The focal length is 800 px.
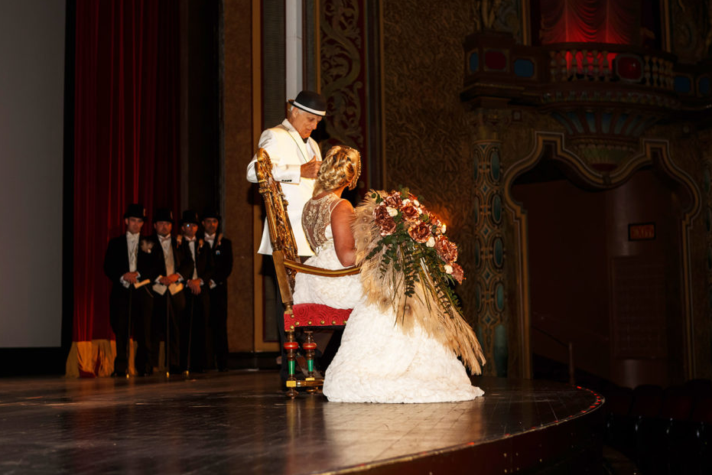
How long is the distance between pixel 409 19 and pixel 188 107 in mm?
2790

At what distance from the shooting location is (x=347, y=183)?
13.2ft

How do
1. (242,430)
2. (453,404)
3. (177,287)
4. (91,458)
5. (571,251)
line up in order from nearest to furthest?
1. (91,458)
2. (242,430)
3. (453,404)
4. (177,287)
5. (571,251)

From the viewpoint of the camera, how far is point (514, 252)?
9792 millimetres

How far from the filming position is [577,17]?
10.3m

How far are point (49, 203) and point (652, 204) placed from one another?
8.16m

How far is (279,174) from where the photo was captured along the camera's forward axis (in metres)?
4.26

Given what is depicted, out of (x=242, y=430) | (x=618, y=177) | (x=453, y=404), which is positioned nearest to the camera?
(x=242, y=430)

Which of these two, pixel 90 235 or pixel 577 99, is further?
pixel 577 99

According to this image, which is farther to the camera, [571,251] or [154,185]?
[571,251]

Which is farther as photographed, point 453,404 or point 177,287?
point 177,287

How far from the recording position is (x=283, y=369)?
4.14 meters

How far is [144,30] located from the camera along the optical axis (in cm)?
801

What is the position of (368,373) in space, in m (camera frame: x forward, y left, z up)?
(3.48, -0.05, -0.59)

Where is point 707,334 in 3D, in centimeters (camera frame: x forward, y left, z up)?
(1052, -458, -126)

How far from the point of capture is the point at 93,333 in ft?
23.7

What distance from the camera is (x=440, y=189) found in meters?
9.32

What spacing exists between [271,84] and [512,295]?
386 centimetres

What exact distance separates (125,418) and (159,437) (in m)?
0.66

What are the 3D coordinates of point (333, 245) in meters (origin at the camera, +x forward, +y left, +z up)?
(3.98, 0.11, -0.04)

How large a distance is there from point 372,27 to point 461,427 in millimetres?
6874

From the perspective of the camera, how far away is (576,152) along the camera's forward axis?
400 inches

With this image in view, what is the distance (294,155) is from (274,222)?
1.53 ft
